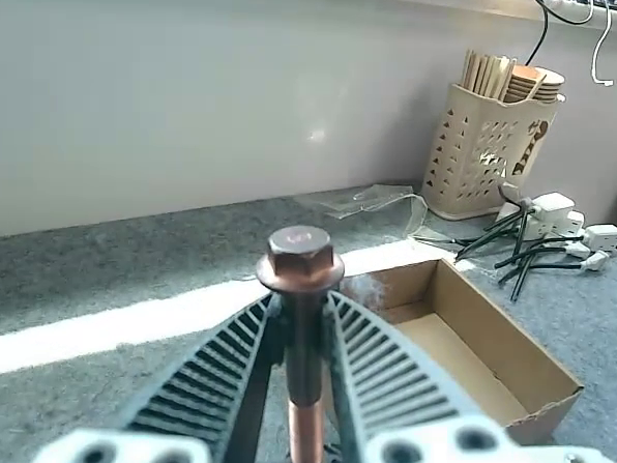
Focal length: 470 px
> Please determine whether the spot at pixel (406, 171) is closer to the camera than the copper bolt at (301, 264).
No.
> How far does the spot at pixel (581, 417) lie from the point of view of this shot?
36.4 cm from the camera.
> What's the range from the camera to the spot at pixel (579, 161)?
Close to 83.8 cm.
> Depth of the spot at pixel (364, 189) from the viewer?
Estimated at 65.2 cm.
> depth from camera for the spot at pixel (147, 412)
About 8.4 cm.
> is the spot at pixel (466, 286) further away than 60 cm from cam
No.
